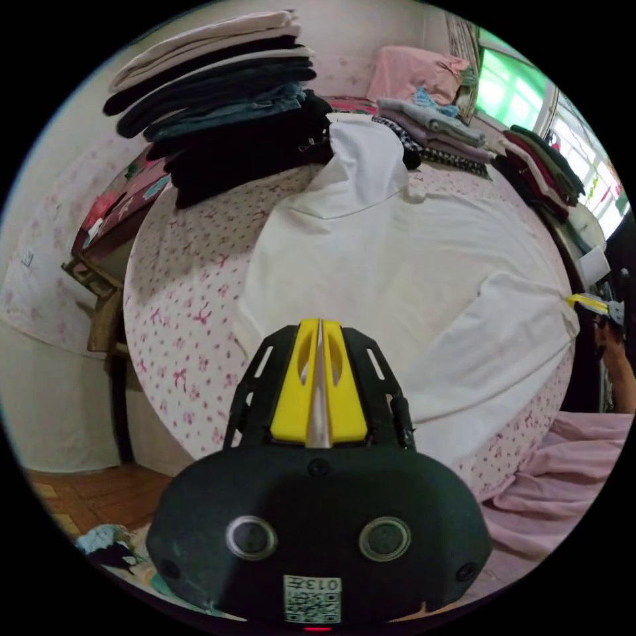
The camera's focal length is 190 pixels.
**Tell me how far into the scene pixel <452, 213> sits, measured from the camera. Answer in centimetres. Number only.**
29.3

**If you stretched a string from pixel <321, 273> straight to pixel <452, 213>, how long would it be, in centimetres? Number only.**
32.2

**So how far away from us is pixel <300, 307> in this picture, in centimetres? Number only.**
23.1

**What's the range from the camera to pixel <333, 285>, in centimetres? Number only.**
24.1

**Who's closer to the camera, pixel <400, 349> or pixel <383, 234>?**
pixel <400, 349>

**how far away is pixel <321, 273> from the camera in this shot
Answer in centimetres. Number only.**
24.9

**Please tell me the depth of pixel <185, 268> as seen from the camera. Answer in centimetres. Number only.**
27.0

